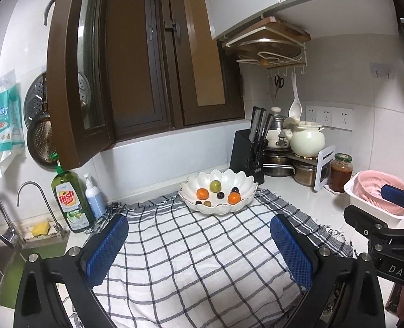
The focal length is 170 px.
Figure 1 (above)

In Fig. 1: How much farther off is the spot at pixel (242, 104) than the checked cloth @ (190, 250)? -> 478 millimetres.
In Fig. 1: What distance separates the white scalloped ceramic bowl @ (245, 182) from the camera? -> 671 millimetres.
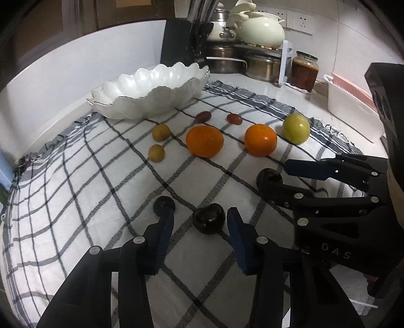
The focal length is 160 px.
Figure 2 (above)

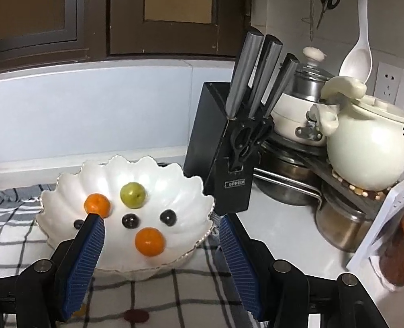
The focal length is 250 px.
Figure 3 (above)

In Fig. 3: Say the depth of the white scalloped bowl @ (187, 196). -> 451 millimetres.
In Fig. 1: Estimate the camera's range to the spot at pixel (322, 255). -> 60 millimetres.
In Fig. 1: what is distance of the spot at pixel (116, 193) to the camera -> 644 millimetres.
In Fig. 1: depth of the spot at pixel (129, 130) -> 737 millimetres.
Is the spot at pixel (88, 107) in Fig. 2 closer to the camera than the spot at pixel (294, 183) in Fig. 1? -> Yep.
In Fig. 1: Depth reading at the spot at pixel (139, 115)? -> 755 millimetres.
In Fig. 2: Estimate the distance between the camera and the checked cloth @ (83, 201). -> 161 millimetres.
